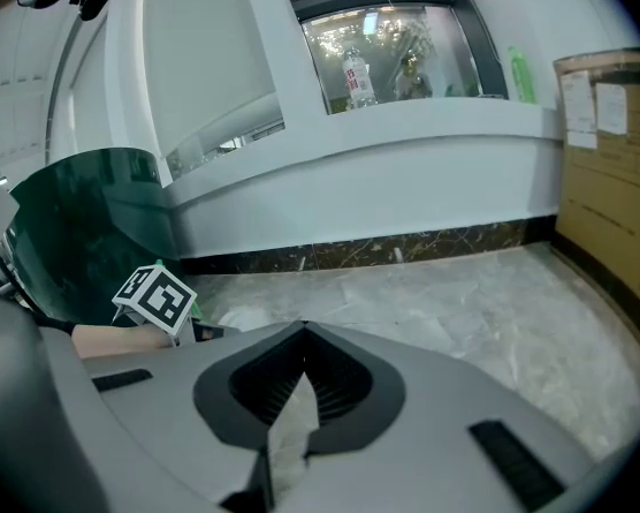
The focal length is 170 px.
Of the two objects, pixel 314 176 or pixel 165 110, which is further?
pixel 165 110

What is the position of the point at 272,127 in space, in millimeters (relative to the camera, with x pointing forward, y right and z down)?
(615, -200, -558)

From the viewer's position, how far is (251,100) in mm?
456

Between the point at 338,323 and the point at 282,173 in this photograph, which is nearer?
the point at 338,323

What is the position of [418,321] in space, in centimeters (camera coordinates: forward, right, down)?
(33.0, 20.2, 13.4)

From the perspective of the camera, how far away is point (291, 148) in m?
0.386

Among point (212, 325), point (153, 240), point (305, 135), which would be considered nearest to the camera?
point (212, 325)

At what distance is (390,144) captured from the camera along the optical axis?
35.5 centimetres

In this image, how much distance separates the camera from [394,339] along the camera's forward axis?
31.1cm

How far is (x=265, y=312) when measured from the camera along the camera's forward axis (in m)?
0.440

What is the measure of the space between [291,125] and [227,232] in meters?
0.419

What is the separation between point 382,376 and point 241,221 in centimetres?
58.0

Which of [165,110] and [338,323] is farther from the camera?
[165,110]

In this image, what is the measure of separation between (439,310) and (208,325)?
1.410 feet

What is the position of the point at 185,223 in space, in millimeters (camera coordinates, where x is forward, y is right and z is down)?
(586, -551, -129)

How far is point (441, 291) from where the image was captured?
375 millimetres

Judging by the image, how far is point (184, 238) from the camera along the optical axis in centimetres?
62.9

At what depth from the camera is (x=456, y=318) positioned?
30.4 cm

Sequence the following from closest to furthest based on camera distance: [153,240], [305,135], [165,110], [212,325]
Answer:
1. [212,325]
2. [305,135]
3. [153,240]
4. [165,110]

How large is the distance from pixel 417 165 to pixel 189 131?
0.906 m

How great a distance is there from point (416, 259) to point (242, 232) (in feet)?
1.845

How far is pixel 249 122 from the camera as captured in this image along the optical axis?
1.889ft

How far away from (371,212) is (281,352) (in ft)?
1.420
